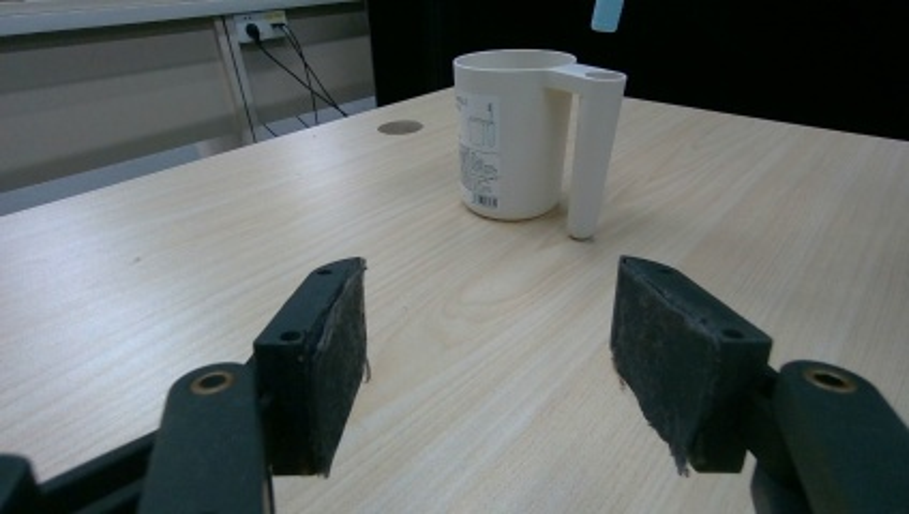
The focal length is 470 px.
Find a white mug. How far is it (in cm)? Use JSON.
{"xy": [515, 84], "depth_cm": 25.7}
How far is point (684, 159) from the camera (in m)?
0.399
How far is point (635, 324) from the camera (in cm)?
9.3
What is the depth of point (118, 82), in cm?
122.7
